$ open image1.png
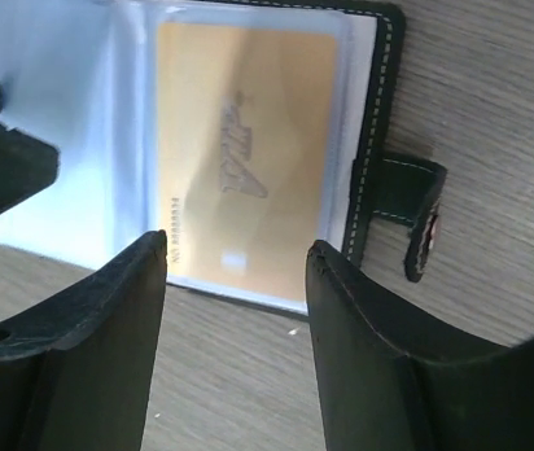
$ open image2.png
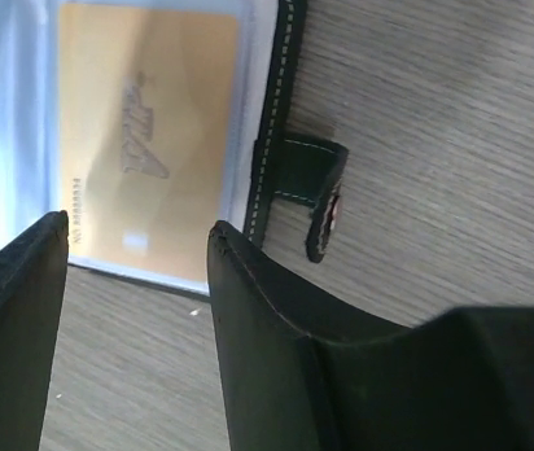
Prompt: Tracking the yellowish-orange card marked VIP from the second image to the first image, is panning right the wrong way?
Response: no

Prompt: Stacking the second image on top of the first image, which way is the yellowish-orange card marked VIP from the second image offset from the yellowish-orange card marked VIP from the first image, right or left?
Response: left

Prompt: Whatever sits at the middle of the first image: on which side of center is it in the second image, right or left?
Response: left

